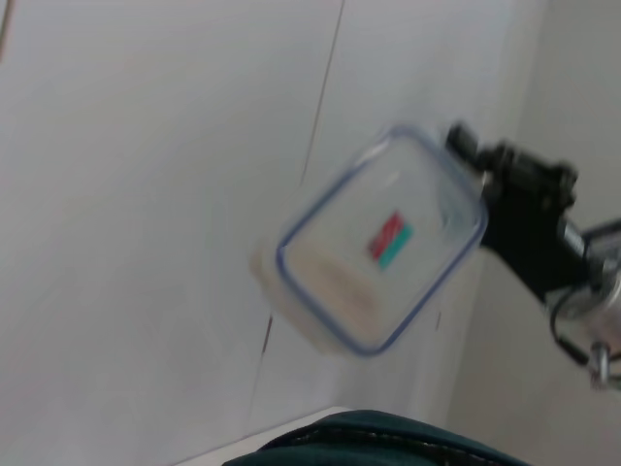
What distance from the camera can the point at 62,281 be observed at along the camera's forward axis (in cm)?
41.0

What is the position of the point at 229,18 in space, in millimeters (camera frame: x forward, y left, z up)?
(502, 63, 183)

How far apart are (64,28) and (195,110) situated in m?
0.133

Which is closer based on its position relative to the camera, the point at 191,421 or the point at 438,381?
the point at 191,421

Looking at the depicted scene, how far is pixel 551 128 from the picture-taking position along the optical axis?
1562 millimetres

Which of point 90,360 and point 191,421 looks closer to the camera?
point 90,360

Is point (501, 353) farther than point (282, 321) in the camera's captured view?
Yes

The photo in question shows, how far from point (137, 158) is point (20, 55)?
113 mm

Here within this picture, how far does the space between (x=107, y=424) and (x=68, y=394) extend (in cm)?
5.6

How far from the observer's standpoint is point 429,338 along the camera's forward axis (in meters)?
1.256

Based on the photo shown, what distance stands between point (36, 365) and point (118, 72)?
0.209 metres

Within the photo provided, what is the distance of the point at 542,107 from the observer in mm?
1577

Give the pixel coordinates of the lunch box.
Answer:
(374,254)

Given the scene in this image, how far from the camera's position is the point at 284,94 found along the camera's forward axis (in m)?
0.595

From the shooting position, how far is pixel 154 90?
1.464ft

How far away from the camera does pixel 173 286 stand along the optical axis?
0.510 metres

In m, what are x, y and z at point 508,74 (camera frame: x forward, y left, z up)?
(1.366, -0.469, 0.371)

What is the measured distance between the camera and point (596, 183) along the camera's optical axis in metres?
1.506
